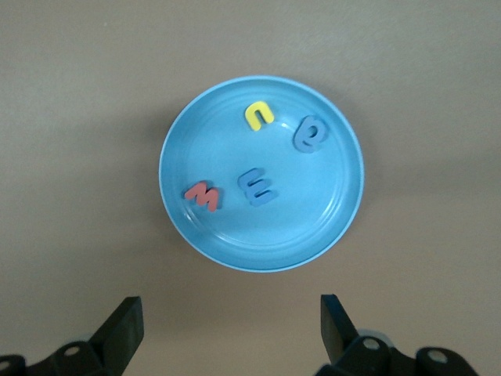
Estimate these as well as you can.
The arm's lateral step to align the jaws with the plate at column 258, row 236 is 0.019 meters right.
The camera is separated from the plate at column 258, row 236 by 0.330 meters.
